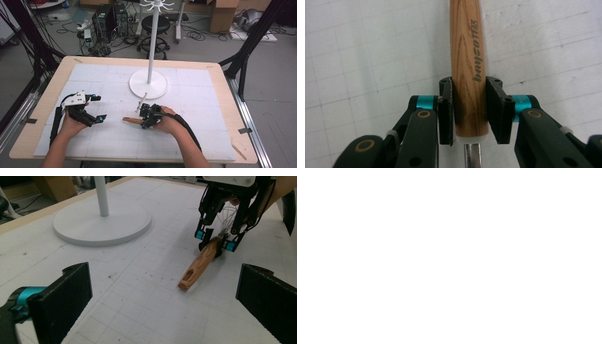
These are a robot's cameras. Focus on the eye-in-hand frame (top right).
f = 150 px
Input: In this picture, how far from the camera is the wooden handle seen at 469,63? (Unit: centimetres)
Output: Around 8.2 centimetres.
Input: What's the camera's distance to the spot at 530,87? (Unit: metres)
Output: Around 0.108 metres.
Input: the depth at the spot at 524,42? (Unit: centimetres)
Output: Around 11.0 centimetres.
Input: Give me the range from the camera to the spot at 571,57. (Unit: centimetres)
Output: Around 10.8 centimetres.
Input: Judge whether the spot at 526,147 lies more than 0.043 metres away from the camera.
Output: Yes.
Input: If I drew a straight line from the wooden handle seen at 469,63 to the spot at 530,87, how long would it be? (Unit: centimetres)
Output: Around 5.5 centimetres.
